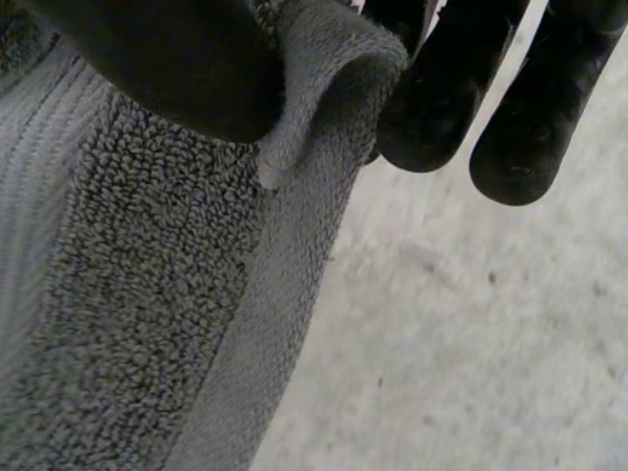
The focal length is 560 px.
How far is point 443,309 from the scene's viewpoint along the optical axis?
1.804 feet

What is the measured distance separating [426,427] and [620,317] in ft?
0.721

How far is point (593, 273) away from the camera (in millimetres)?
553

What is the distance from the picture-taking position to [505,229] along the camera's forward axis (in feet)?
1.854

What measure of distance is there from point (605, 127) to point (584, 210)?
101 mm

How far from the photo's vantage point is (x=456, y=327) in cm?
54.6

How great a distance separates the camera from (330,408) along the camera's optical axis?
53.8 cm

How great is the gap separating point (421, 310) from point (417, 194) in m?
0.119

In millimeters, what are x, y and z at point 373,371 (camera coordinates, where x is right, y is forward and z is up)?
(57, 542, -130)

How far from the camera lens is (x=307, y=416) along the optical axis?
538mm

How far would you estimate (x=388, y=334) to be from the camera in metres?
0.548

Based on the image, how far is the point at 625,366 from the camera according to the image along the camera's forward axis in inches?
21.02

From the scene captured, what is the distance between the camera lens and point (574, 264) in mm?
555

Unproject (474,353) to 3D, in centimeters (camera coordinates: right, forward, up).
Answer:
(15.5, 54.1, -11.3)

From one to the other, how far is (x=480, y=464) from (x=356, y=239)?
0.791 feet

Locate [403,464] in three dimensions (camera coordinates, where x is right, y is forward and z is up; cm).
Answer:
(8.3, 52.7, -21.2)

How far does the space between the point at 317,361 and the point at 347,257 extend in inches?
4.13

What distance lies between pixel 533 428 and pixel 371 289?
0.199 meters
